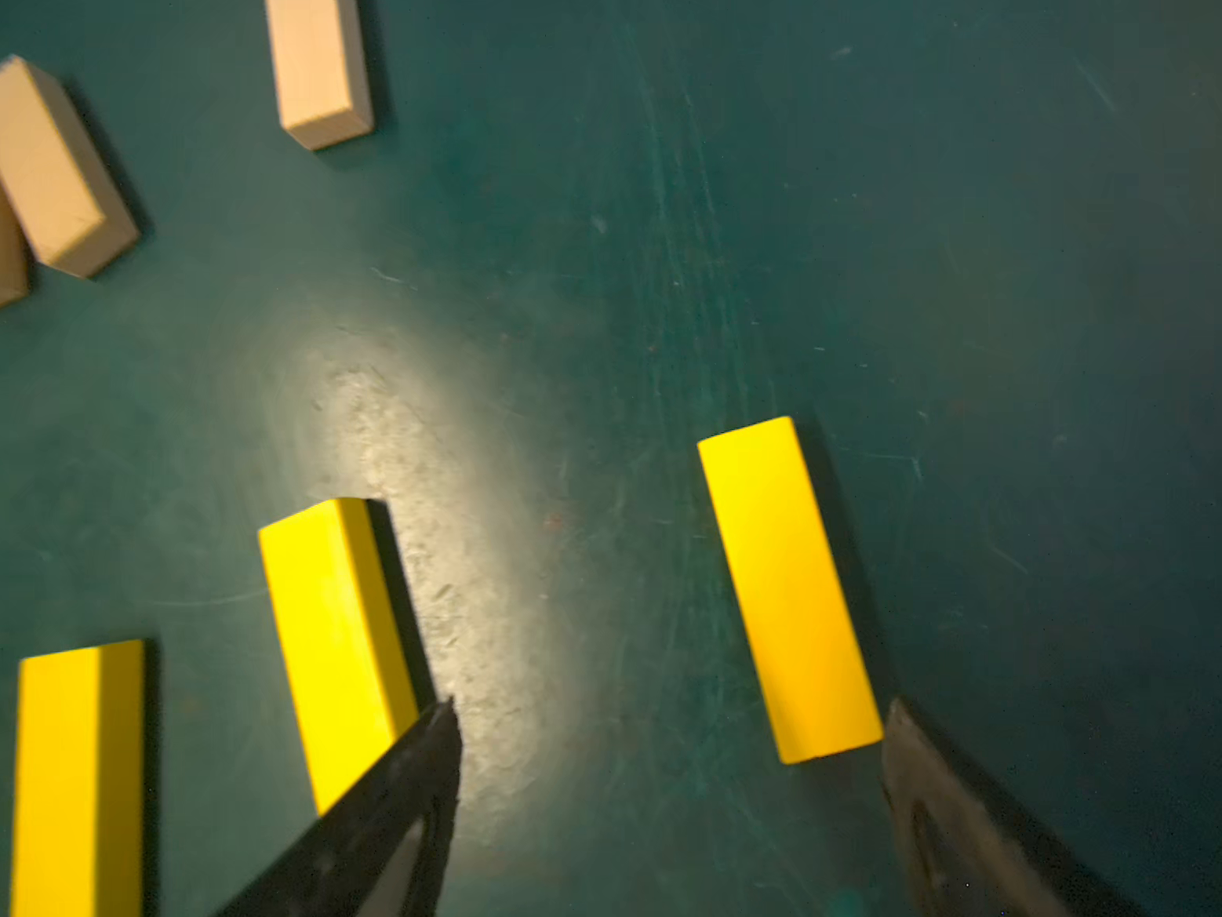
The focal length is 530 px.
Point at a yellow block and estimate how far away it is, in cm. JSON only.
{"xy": [811, 669], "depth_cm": 15.4}
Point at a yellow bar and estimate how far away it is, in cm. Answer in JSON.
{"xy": [78, 787], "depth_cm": 17.5}
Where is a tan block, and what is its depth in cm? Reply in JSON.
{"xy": [63, 195], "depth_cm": 20.8}
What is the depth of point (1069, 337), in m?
0.172
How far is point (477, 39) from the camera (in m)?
0.214
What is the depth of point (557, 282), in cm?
19.5
